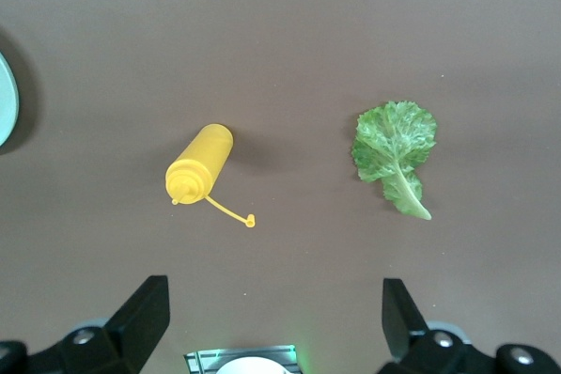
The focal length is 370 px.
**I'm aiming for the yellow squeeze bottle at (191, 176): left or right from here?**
left

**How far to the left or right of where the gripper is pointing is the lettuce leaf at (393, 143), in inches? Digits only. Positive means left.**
-5.3

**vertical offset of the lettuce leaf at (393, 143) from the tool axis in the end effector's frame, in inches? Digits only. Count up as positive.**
1.4

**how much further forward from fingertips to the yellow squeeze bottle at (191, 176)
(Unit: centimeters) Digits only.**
19.5

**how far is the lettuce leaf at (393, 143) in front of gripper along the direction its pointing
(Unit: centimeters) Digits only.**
32.5

